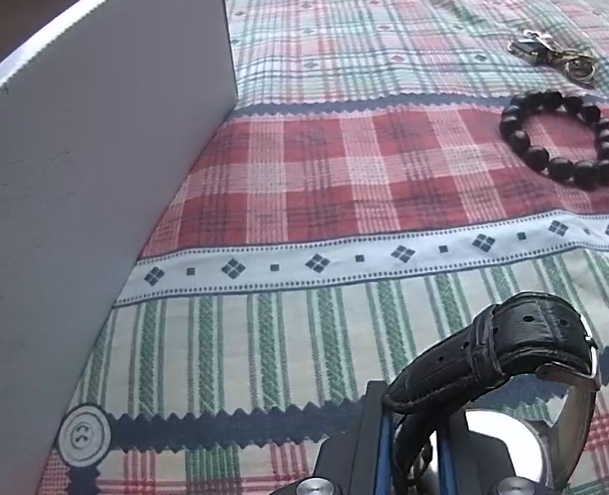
Tell me the distance from the viewpoint to the spot at pixel (x=318, y=188). Tell me briefly.

21.0 centimeters from the camera.

Need depth of the spot at pixel (x=462, y=390) from the camera. Tell me briefly.

It's roughly 8.4 centimeters from the lens.

depth of the spot at pixel (x=415, y=28) relative to the spot at pixel (x=466, y=242), how much more
Tell me briefly.

I'd say 12.8 centimeters.

Is it the spot at pixel (x=237, y=112) or the spot at pixel (x=333, y=486) that's closer to the camera? Tell me briefly.

Pretty sure it's the spot at pixel (x=333, y=486).

For this image, determine the depth of the spot at pixel (x=600, y=473). Tell me briefly.

Approximately 11.7 centimeters.

Report the point-to-point distance between the spot at pixel (x=333, y=486) and the spot at pixel (x=466, y=242). Tell me briefly.

About 12.9 centimeters apart.

